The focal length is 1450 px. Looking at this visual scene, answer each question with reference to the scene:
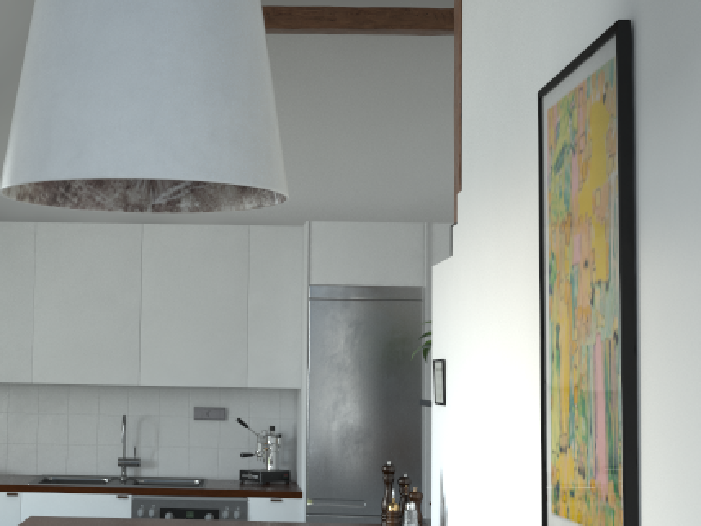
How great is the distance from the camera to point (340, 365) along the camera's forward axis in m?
7.77

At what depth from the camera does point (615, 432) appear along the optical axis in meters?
3.22

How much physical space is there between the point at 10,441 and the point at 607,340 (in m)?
5.73

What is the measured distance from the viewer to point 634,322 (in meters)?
3.15

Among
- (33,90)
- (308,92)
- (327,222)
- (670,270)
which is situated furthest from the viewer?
(308,92)

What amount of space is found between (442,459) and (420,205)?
303 centimetres

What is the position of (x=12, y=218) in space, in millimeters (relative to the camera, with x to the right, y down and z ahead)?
(-2005, -266, 8449)

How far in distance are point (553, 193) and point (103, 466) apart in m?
5.14

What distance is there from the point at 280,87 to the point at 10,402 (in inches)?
96.8

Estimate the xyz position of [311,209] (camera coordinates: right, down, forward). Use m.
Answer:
(-0.24, -0.31, 8.61)

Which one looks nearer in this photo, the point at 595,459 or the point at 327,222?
the point at 595,459

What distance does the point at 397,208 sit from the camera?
8.65 meters

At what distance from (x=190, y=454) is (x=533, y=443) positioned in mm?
4546

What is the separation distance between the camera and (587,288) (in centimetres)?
346

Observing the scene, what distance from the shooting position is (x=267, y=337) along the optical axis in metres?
8.06

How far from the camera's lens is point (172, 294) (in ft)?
26.4

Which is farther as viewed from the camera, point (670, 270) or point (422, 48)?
point (422, 48)

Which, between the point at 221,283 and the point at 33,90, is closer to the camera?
the point at 33,90

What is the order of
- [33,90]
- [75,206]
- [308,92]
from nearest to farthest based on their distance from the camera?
[33,90]
[75,206]
[308,92]

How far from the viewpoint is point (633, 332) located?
3151 millimetres

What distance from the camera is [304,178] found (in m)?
8.61

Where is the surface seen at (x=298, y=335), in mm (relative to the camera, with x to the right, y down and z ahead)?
(-294, 404, 8079)

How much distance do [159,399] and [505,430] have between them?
165 inches
